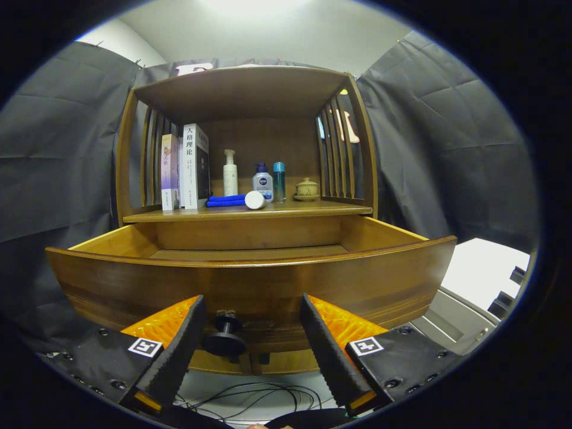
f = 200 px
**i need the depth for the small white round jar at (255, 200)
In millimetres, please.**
371

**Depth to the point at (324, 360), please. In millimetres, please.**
75

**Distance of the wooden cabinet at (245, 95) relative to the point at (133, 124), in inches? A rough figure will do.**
13

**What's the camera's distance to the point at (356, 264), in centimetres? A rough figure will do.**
15

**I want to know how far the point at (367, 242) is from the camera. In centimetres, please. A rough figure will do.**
36

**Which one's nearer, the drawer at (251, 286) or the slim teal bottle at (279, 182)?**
drawer

